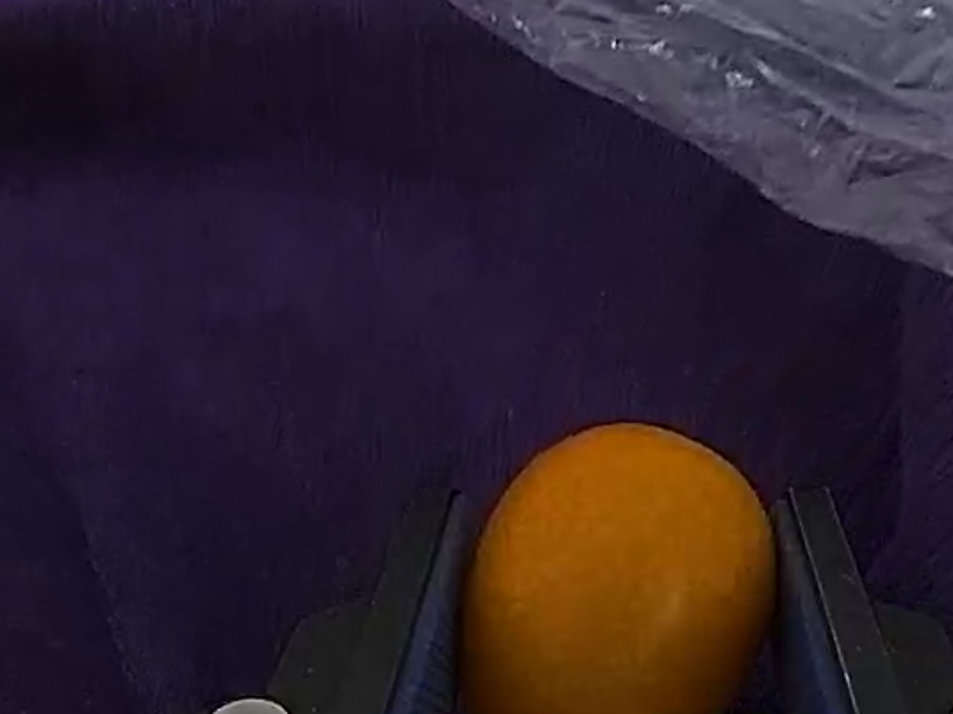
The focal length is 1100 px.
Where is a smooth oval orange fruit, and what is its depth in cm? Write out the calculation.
Pixel: (621, 573)
Edges: (476, 555), (738, 686)
Span in pixels = √((738 − 476)² + (686 − 555)²) = 293 px
Actual span ≈ 2.9 cm
Depth = focal length × actual span ÷ span in pixels = 1100 × 2.9 ÷ 293 = 10.9 cm
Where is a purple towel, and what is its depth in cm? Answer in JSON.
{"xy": [38, 341], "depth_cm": 15.9}
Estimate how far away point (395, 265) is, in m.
0.167
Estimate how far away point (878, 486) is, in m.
0.132
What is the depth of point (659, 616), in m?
0.098
